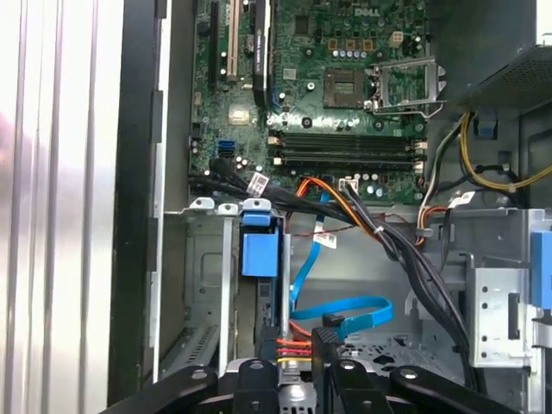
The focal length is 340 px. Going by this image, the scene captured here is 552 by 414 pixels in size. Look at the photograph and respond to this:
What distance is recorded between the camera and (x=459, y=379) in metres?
0.280

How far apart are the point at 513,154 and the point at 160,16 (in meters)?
0.370

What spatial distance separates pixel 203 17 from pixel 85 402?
432 millimetres

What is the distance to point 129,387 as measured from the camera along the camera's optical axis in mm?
193

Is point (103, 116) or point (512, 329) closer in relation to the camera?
point (512, 329)

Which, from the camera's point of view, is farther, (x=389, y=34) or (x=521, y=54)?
(x=389, y=34)

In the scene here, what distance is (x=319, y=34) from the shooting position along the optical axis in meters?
0.349

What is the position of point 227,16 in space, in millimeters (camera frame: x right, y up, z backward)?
(-50, 205, -356)

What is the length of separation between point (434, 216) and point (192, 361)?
0.248 meters

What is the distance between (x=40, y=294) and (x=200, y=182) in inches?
8.91

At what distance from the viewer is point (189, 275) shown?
36.5 cm

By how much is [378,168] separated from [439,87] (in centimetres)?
9.7

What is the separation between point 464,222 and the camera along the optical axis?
28.1 cm

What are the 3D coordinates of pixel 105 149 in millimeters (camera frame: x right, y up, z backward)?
(-186, 69, -373)

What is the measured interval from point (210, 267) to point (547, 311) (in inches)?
11.23

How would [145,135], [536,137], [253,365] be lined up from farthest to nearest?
[536,137] > [145,135] > [253,365]

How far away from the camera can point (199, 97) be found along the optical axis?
35.3cm

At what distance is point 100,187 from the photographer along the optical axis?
372mm

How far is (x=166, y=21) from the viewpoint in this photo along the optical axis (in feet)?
0.676

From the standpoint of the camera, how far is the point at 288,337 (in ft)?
0.722

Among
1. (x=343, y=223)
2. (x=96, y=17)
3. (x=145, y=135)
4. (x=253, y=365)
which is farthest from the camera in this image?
(x=96, y=17)

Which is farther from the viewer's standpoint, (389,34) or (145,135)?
(389,34)

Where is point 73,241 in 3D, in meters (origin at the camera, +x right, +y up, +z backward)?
(-0.219, -0.033, -0.370)
